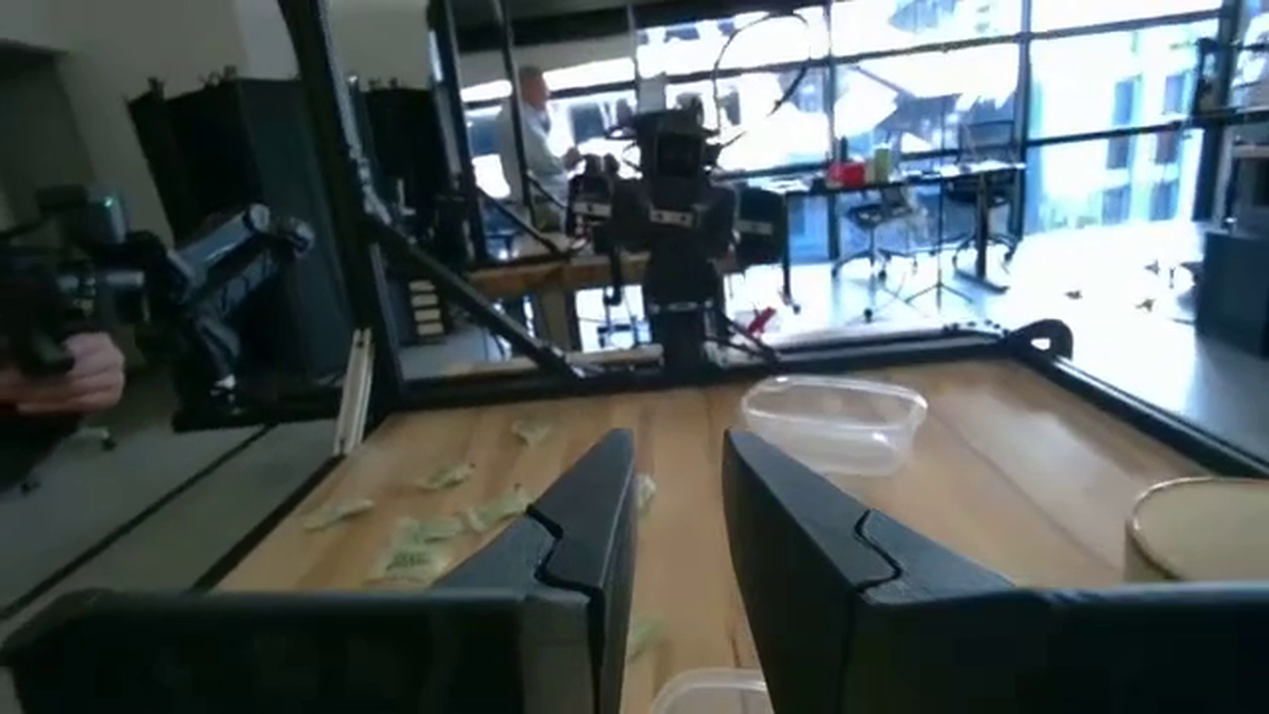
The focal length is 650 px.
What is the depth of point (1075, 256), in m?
4.27
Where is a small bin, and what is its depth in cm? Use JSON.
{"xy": [843, 423], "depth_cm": 51.4}
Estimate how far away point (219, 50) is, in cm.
305.9
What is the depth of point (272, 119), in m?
3.04
